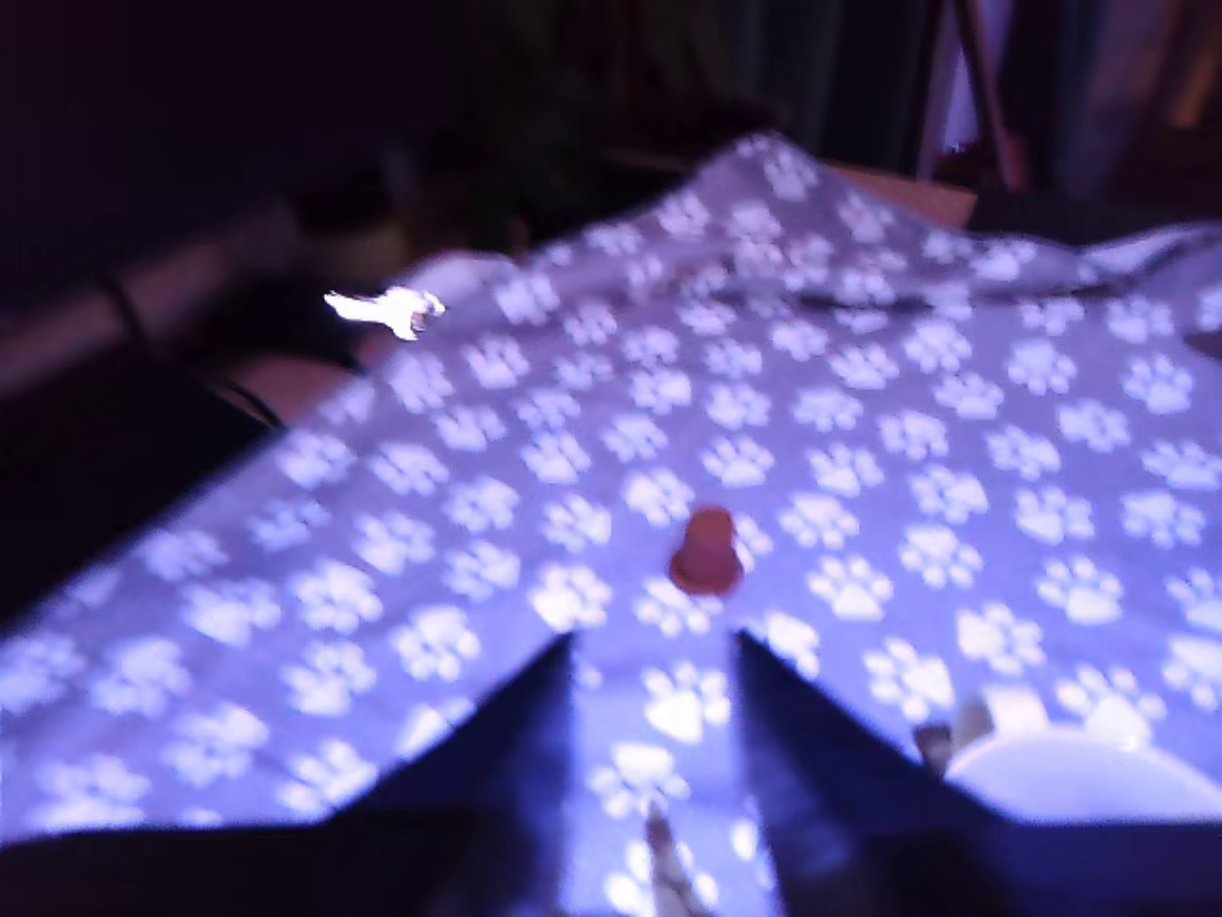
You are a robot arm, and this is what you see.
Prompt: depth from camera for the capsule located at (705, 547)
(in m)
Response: I'd say 0.341 meters.

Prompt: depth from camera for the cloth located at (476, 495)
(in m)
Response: I'd say 0.409 meters.

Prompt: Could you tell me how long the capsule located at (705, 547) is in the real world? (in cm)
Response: Roughly 3.7 centimeters.

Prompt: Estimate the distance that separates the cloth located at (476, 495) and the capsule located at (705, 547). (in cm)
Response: Approximately 12.4 centimeters.

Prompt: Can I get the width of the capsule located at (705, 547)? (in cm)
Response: Around 2.6 centimeters across.

